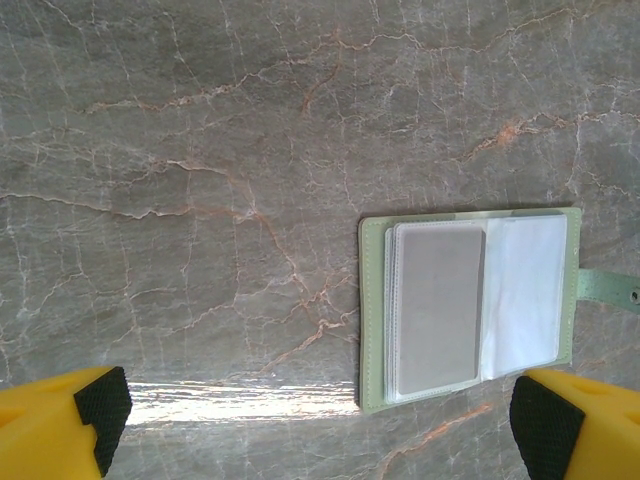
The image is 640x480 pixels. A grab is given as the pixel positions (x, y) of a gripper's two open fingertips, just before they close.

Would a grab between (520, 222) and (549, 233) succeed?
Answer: No

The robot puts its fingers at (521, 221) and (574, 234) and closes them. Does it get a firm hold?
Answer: No

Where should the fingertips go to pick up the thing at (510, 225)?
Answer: [[532, 271], [536, 183]]

